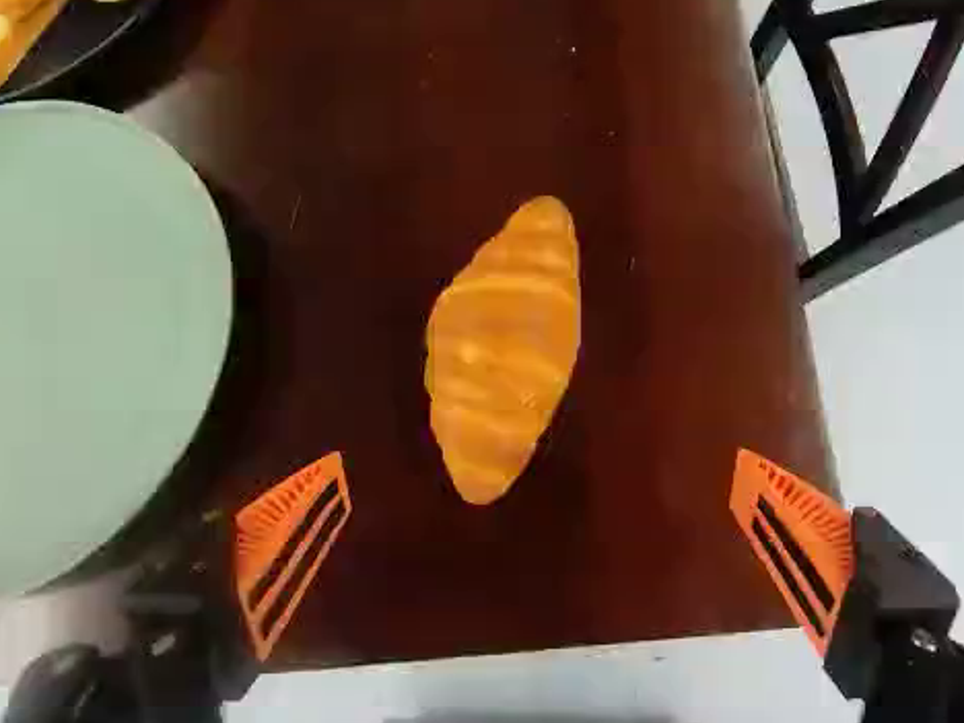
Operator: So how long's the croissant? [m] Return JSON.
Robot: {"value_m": 0.120}
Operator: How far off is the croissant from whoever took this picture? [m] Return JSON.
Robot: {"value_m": 0.197}
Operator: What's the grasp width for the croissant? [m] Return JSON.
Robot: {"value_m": 0.064}
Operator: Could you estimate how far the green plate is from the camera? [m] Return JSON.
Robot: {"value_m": 0.231}
